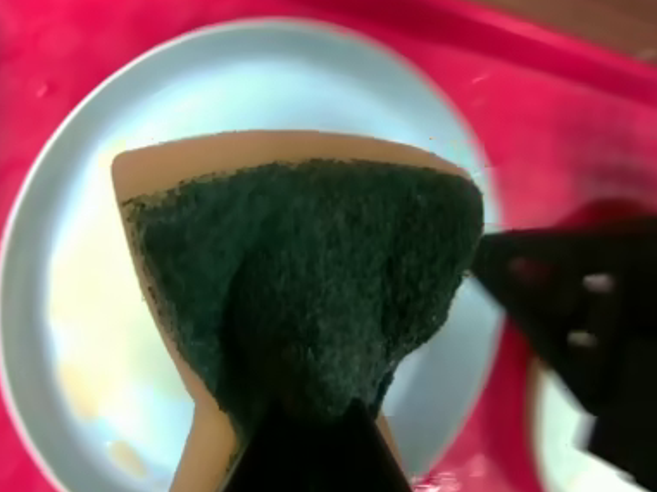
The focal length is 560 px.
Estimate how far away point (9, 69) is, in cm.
16.8
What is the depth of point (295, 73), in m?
0.206
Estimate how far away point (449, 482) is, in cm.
25.7
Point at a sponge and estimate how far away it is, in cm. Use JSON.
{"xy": [306, 254], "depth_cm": 8.5}
